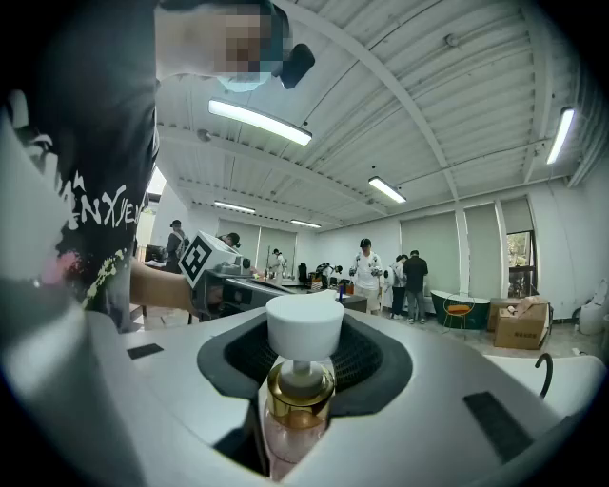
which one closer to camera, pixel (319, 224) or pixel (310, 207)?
Pixel (310, 207)
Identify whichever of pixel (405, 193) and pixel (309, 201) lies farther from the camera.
Pixel (309, 201)
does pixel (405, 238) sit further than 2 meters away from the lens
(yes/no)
Yes
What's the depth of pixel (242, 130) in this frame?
1.69 meters
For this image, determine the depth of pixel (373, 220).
4.57 meters
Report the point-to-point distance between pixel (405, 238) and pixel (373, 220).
1.24 meters
